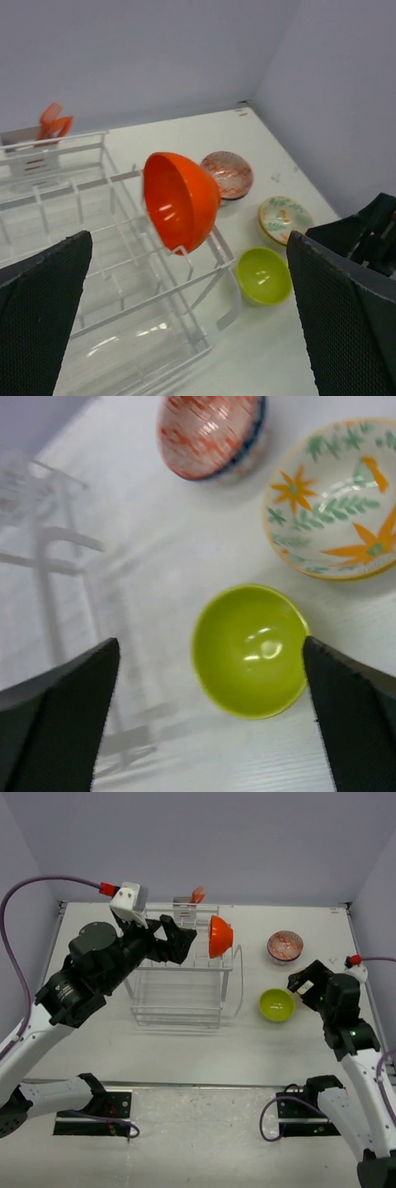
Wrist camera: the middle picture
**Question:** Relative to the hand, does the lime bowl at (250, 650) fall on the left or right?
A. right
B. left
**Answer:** A.

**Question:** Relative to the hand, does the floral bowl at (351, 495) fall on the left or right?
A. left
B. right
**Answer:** B.

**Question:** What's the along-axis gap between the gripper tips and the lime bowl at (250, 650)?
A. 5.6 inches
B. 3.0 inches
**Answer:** B.

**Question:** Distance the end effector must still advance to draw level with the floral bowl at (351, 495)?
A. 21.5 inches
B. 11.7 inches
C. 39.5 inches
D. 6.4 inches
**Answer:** D.

